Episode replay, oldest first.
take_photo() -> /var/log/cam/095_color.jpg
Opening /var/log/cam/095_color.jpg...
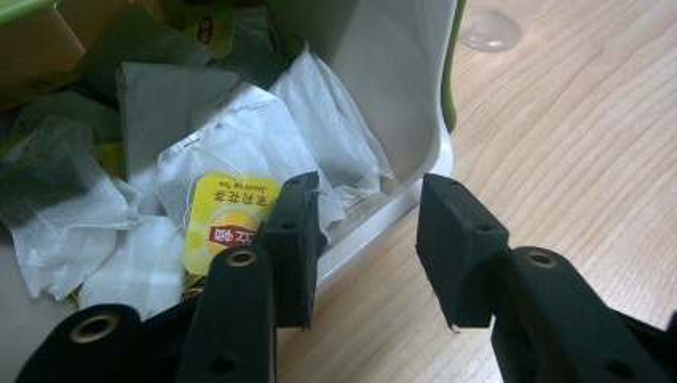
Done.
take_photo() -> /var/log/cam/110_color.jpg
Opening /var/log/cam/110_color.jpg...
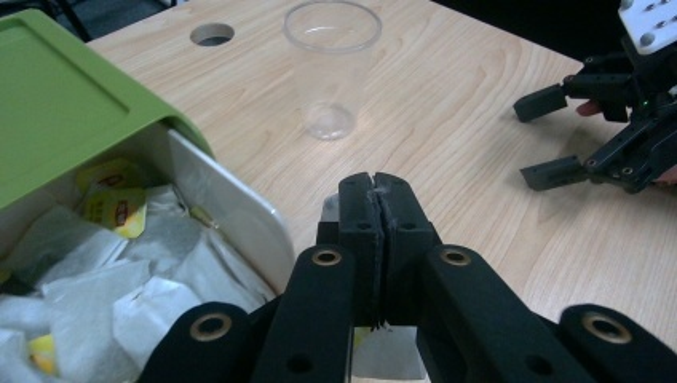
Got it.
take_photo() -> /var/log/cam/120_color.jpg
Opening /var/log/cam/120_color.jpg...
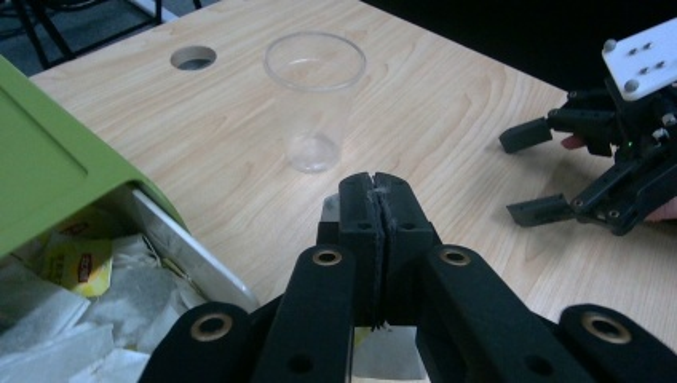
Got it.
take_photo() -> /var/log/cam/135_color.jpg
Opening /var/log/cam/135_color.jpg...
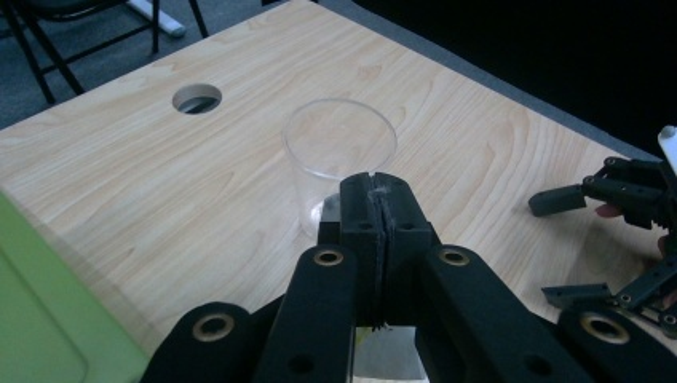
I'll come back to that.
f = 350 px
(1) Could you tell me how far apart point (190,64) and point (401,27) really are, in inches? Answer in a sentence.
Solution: They're about 50.7 inches apart.
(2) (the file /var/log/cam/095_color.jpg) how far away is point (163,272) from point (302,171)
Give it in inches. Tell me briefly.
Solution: Somewhere around 2.1 inches.
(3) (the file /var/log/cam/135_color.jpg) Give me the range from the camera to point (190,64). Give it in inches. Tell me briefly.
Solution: Somewhere near 15.7 inches.
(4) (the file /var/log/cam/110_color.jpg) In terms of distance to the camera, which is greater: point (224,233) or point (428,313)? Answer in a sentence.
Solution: Point (224,233) is further.
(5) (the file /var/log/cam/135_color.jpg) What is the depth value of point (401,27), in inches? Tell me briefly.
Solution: 58.1 inches or so.
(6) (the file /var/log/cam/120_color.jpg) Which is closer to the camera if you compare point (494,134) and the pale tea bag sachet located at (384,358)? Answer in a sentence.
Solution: That's the pale tea bag sachet located at (384,358).
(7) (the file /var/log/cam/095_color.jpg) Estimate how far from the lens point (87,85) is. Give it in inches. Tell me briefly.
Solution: Approximately 5.3 inches.
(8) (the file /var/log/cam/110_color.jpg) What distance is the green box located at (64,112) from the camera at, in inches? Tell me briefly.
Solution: Looks like 5.5 inches.
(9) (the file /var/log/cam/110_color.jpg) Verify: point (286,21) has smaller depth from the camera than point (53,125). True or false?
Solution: False
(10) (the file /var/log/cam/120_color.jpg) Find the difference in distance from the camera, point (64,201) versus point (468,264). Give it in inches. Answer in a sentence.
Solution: Depth difference is 1.7 inches.
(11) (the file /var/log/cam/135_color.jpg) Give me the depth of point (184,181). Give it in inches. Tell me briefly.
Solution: Approximately 11.8 inches.
